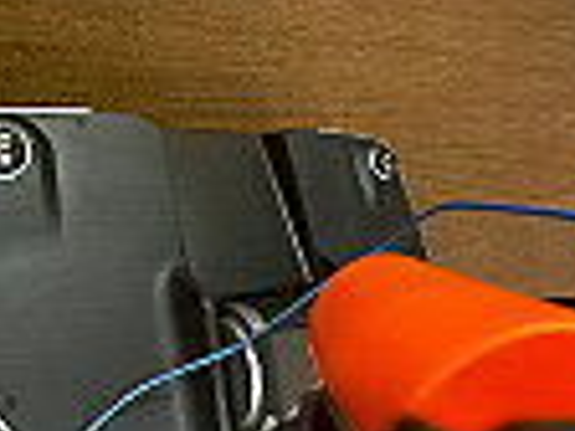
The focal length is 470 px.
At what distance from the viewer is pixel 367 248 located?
2.229ft

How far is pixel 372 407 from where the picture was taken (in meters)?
0.12

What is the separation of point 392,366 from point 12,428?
386 millimetres

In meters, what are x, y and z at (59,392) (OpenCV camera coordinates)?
(-0.203, 0.157, 0.401)

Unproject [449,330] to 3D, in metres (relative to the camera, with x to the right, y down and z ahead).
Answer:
(0.039, 0.028, 0.116)

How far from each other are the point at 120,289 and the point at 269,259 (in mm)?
215

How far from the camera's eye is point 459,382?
0.420ft

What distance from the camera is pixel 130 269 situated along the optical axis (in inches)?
18.46

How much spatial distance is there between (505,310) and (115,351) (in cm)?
39.9

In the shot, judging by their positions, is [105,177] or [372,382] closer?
[372,382]

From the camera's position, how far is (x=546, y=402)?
123 millimetres

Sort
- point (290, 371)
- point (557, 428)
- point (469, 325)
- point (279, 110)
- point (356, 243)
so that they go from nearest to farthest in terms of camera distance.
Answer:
point (557, 428) → point (469, 325) → point (290, 371) → point (356, 243) → point (279, 110)

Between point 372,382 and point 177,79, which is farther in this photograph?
point 177,79

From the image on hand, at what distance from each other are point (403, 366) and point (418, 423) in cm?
2.0

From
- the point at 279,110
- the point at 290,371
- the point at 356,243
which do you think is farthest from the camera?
the point at 279,110

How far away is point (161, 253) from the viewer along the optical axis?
0.49 meters

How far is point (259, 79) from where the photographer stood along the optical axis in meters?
0.91

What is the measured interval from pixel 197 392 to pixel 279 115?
0.59 meters

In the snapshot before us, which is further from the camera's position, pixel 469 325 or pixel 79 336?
pixel 79 336

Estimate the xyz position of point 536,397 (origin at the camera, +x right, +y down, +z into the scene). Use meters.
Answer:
(0.063, 0.047, 0.124)

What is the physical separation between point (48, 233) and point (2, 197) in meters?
0.05

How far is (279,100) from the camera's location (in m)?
0.92

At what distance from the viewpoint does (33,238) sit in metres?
0.43
